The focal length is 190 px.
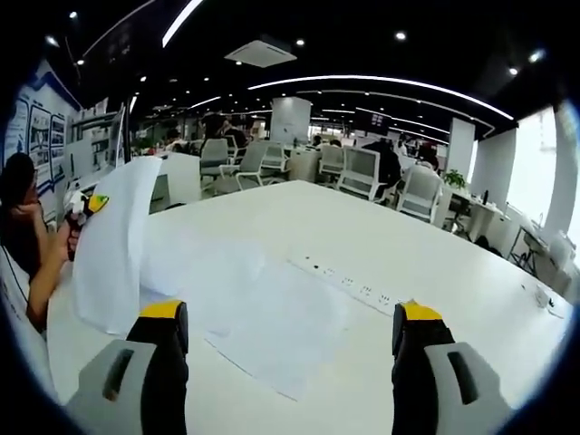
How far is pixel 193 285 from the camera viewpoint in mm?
299

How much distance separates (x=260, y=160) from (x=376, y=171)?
1.323 meters

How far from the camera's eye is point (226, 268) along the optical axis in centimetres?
35.6

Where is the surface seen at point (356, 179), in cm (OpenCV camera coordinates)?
(77.3, -47.1, 210.5)

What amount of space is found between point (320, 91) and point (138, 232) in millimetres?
5938

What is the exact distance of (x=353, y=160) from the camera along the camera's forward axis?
2047mm

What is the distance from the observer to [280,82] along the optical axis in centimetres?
395.6

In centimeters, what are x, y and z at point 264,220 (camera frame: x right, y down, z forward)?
(-7.9, 0.2, 57.0)

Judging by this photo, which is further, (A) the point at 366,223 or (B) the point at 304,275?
(A) the point at 366,223

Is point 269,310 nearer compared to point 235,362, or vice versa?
point 235,362

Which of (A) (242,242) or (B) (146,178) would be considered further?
(A) (242,242)

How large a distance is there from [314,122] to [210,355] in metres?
5.660

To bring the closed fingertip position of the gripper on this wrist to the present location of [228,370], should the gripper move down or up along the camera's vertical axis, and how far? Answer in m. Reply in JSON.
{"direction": "down", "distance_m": 0.131}

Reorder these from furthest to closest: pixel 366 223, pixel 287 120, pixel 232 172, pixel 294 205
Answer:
pixel 287 120 > pixel 232 172 > pixel 294 205 > pixel 366 223

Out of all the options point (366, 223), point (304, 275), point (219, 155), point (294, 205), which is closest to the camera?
point (304, 275)

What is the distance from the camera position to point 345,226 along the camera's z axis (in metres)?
0.585

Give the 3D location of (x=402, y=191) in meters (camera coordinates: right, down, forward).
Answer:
(1.281, -0.325, 1.891)

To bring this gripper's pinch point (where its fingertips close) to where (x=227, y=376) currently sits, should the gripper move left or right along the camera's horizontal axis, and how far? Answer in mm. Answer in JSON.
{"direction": "left", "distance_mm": 87}

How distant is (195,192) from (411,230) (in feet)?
7.035

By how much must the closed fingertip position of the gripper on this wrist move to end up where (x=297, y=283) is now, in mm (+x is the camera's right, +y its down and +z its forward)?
(2, 62, 213)

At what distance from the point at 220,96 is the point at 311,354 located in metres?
6.169

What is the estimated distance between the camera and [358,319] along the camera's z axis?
265 millimetres

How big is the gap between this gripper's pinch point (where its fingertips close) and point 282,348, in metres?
0.148

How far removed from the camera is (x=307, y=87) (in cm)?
458.4

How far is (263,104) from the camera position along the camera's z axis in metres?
4.670

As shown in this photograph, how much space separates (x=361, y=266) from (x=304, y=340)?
0.227 metres

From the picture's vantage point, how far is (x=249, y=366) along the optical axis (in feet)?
0.600
